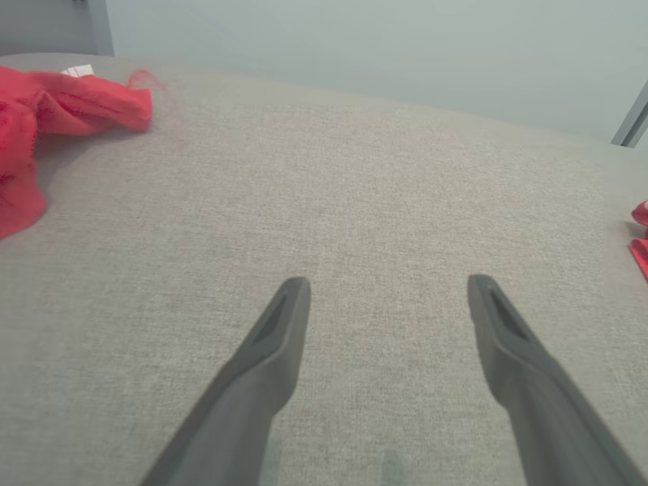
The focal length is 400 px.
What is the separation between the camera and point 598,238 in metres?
0.258

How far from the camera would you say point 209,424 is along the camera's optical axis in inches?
2.71

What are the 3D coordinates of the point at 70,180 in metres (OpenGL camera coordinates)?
(-0.141, 0.035, -0.249)

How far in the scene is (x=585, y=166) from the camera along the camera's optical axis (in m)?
0.346

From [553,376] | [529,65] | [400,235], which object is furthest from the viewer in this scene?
[529,65]

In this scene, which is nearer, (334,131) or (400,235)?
(400,235)

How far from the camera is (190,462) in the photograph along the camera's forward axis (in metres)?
0.064

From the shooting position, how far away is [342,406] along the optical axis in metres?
0.166

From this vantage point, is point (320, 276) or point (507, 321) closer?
point (507, 321)

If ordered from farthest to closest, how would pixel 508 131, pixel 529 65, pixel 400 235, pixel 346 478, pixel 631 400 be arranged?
pixel 529 65 → pixel 508 131 → pixel 400 235 → pixel 631 400 → pixel 346 478

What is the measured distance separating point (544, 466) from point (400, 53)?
70.6 centimetres

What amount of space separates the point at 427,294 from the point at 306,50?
0.583m

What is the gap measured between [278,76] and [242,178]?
50.4cm

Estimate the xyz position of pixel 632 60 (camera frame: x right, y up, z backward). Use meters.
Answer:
(0.558, 0.335, -0.635)

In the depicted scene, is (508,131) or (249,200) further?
(508,131)

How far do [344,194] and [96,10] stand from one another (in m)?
0.630

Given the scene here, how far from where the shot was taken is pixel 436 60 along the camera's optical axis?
2.182 feet

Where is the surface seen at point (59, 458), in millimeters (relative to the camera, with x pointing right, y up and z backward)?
(-89, -73, -151)

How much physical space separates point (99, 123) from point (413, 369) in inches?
9.60

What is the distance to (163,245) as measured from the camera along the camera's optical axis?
0.716ft

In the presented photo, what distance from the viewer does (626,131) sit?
727 mm

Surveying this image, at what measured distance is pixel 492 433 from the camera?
162 mm

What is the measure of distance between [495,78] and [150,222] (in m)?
0.665
